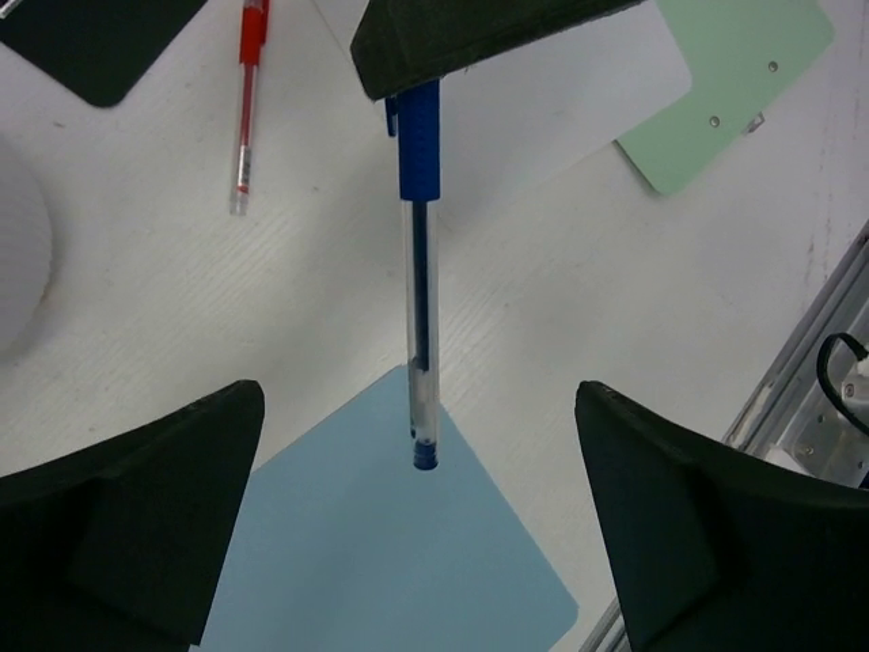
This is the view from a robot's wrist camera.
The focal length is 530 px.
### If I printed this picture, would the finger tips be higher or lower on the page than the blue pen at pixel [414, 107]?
lower

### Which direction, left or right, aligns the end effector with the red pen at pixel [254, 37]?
left

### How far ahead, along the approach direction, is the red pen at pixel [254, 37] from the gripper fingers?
about 22 cm

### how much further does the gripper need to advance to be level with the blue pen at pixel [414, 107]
about 3 cm

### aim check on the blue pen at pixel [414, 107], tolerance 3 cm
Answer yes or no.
no

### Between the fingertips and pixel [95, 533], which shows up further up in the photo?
the fingertips

